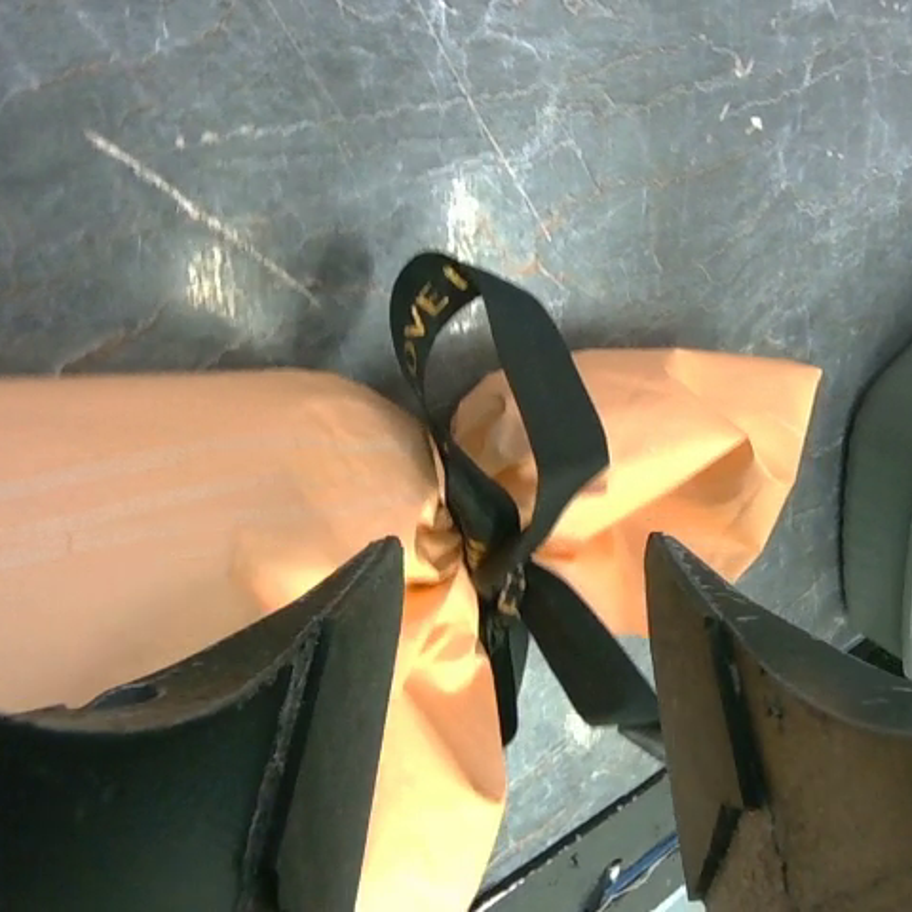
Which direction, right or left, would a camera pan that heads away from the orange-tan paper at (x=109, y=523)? Right
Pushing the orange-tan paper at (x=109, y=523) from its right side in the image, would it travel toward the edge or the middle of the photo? The edge
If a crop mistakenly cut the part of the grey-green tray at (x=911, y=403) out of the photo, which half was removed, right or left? Right
